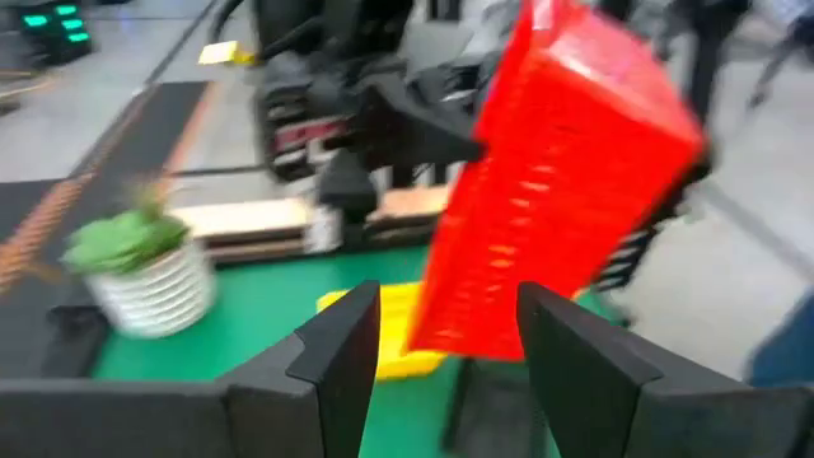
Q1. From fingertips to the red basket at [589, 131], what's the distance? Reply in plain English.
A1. From the fingertips, the distance to the red basket at [589, 131] comes to 12.6 cm.

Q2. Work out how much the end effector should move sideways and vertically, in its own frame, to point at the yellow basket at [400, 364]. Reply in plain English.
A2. To center the yellow basket at [400, 364] on the tool axis, the gripper moves 2.5 cm to the left and 27.4 cm down.

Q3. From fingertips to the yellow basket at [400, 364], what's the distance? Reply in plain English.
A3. From the fingertips, the distance to the yellow basket at [400, 364] comes to 42.9 cm.

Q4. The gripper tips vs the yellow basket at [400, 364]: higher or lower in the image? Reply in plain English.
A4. The gripper tips are higher in the image.

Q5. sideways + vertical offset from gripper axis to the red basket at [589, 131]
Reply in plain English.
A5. To center the red basket at [589, 131] on the tool axis, the gripper moves 7.2 cm to the right and 3.5 cm up.

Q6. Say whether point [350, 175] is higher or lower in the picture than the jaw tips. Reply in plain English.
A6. In the picture, point [350, 175] appears higher than the jaw tips.

